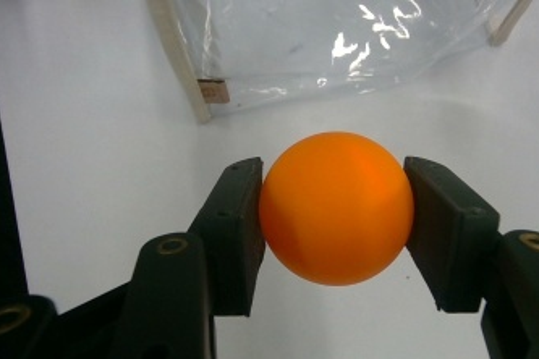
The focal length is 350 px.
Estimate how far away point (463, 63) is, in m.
0.279
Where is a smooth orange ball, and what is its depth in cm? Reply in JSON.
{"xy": [335, 201], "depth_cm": 8.8}
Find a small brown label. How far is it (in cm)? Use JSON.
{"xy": [212, 86], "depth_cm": 23.1}
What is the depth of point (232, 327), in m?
0.271
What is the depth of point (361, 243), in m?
0.088
